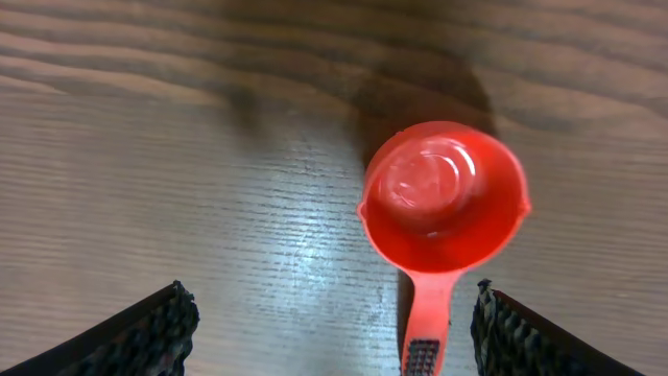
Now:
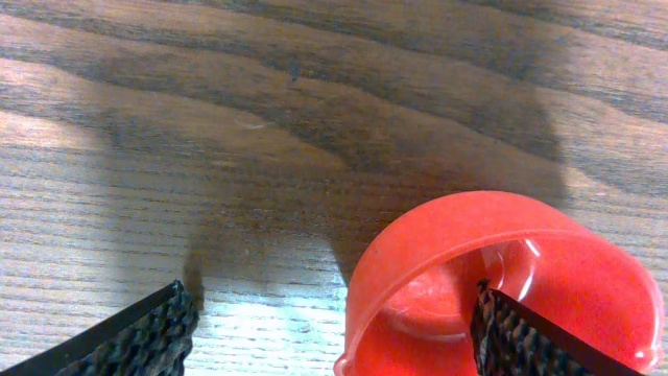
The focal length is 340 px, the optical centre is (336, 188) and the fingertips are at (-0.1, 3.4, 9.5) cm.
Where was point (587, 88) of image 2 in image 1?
[502, 67]
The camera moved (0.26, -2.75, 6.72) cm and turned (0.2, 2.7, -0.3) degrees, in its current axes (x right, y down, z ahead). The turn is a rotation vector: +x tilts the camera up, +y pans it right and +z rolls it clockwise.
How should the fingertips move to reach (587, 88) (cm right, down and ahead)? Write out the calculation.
In image 1: (502, 67)
Lens distortion: small
With the camera's turn undone = (502, 67) rotated by (-0.2, -2.7, 0.3) degrees = (483, 72)
Disparity in x = 483 - 587 = -104 px
Pixels from centre = 483 - 336 = 147 px
Depth = (focal length * move right - pixels from centre * move ahead) / disparity = (340 * 0.26 - 147 * 6.72) / (-104) = (88.4 - 987.84) / (-104) = -899.44 / (-104) = 8.6 cm
Right of the camera = (x - centre x) * depth / focal length = (587 - 336) * 8.6 / 340 = 6.3 cm
Down from the camera = (y - centre y) * depth / focal length = (88 - 188) * 8.6 / 340 = -2.5 cm
From the fingertips = (right, down, depth) - fingertips = (6.3, -2.5, 8.6) - (-0.1, 3.4, 9.5) = (6.4, -5.9, -0.9) cm
If I closed now, would that point be between the fingertips? no
